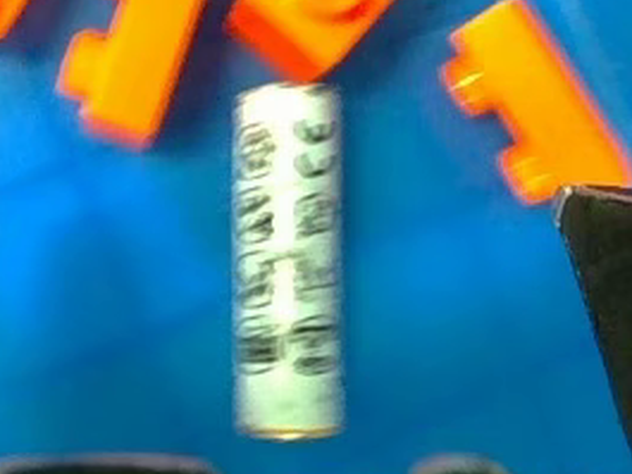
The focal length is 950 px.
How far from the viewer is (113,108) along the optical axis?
12.1 centimetres

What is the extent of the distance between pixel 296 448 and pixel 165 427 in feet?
0.060

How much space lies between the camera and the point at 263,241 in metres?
0.127

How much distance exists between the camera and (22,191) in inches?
4.96

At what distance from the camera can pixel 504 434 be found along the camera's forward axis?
13.9 centimetres

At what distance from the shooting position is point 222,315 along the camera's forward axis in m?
0.131

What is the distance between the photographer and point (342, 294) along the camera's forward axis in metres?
0.135

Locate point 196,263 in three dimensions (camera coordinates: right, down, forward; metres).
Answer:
(-0.017, 0.004, 0.130)

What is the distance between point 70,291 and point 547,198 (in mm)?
71

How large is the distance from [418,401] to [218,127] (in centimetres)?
4.8

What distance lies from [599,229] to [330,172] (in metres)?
0.042

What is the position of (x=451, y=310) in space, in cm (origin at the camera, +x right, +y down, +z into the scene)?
(1.9, 1.0, 13.9)

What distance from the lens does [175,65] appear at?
123 mm

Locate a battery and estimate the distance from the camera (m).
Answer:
(289,260), 0.127 m

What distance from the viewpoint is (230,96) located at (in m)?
0.134
